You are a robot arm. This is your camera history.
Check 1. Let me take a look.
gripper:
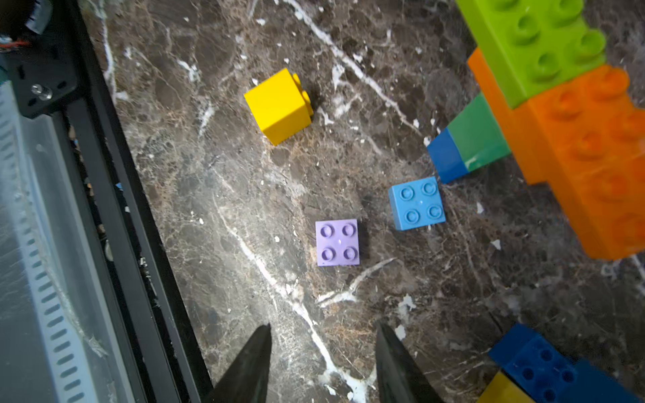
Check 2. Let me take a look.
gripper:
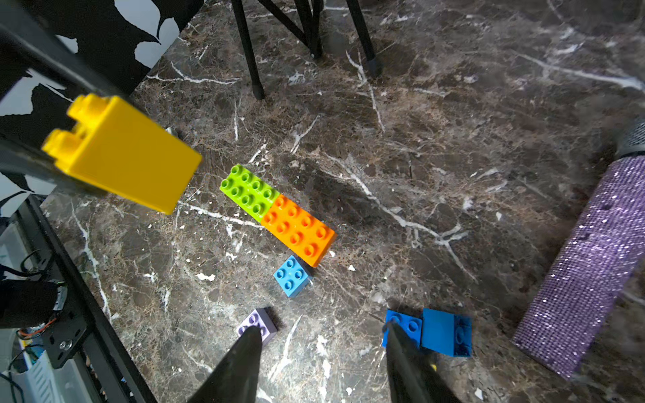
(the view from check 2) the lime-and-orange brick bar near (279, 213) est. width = 1.2 inches
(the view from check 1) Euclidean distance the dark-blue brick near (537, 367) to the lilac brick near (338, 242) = 5.9 inches
